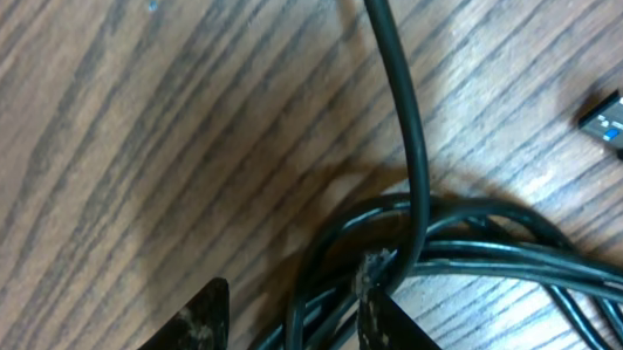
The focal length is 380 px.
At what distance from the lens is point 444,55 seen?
0.313 feet

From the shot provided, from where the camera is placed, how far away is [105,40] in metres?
0.099

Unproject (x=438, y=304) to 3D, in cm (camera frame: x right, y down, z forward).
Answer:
(3.8, 3.9, 11.7)

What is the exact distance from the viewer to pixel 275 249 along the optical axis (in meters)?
0.115

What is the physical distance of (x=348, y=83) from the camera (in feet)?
0.324

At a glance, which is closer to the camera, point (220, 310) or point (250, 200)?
point (220, 310)

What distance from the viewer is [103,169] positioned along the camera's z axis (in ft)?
0.363

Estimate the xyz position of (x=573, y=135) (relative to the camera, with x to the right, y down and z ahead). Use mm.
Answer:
(68, -10, 99)

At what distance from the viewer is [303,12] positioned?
0.094 m

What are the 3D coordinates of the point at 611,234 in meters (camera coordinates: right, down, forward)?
(0.083, 0.016, 0.107)

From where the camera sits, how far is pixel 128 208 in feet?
0.374

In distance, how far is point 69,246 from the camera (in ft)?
0.392

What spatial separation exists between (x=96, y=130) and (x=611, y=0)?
5.36 inches

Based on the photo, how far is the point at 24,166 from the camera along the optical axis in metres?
0.112

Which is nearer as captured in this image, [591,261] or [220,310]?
[220,310]

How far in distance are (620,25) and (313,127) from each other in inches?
3.04

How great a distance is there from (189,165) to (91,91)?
0.111 feet

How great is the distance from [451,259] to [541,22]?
6.4 cm

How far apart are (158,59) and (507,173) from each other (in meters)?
0.099

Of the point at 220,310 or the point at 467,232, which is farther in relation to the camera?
the point at 467,232

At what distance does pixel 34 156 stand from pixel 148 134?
3.8 centimetres
